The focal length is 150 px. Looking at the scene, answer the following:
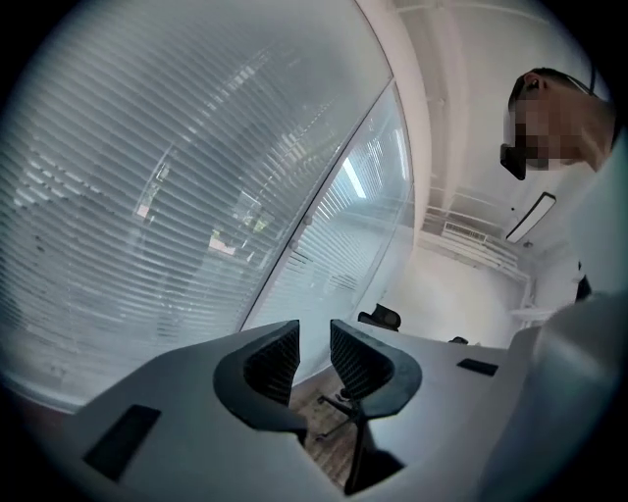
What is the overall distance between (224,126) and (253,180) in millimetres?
144

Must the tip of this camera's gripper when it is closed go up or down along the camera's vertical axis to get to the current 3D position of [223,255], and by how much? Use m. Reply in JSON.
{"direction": "up", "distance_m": 0.039}

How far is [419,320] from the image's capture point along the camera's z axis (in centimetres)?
283.4

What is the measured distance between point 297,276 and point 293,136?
48.0 cm

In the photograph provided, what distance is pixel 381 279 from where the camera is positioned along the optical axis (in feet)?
5.349

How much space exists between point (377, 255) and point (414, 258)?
9.370 feet

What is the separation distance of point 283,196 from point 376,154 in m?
0.590

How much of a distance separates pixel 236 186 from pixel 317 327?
2.972 ft

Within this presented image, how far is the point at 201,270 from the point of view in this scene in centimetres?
32.1

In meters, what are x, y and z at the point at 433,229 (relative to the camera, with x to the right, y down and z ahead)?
(2.847, -0.478, 2.984)

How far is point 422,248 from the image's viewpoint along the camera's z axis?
333.5 cm

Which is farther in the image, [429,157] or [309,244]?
[429,157]

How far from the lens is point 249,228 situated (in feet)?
1.244

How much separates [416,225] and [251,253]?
2.865m

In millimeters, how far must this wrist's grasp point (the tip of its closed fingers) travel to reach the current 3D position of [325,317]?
895

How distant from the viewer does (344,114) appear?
43.0cm

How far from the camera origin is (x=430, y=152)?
5.644 ft

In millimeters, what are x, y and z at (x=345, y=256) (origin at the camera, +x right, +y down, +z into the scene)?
(171, 36, 794)

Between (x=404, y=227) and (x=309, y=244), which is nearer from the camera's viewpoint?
(x=309, y=244)

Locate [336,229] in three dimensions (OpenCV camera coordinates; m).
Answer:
(0.095, -0.088, 0.642)

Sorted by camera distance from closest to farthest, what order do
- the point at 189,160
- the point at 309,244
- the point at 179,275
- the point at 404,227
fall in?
the point at 189,160 < the point at 179,275 < the point at 309,244 < the point at 404,227

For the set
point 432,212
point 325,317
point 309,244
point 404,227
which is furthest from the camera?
point 432,212

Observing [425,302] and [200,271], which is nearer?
[200,271]

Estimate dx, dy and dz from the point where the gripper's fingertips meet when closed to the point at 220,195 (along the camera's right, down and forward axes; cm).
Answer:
(-22.4, -17.8, 18.6)

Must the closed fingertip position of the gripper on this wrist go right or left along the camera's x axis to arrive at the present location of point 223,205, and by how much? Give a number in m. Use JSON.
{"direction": "left", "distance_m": 0.222}

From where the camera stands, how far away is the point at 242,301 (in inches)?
17.35

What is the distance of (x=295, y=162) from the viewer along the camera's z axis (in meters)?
0.393
